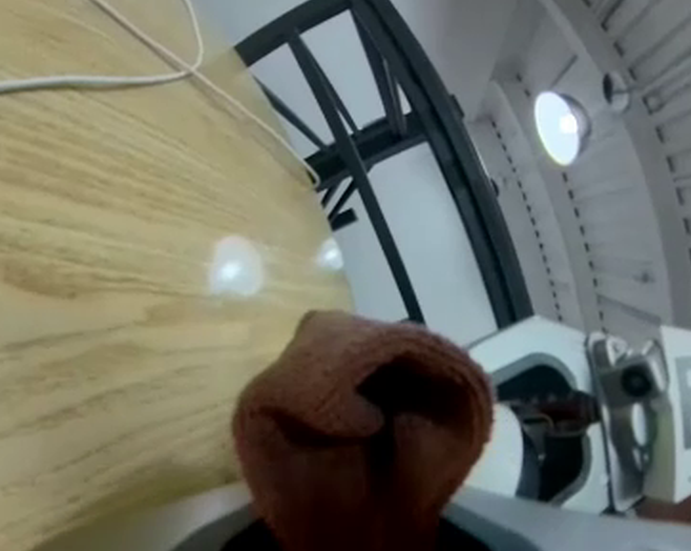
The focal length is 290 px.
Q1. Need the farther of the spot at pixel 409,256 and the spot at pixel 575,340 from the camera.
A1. the spot at pixel 409,256

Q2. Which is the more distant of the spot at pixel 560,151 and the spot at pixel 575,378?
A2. the spot at pixel 560,151

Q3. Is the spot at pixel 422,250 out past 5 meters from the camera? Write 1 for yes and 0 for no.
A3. 0

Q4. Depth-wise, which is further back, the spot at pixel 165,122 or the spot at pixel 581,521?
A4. the spot at pixel 165,122

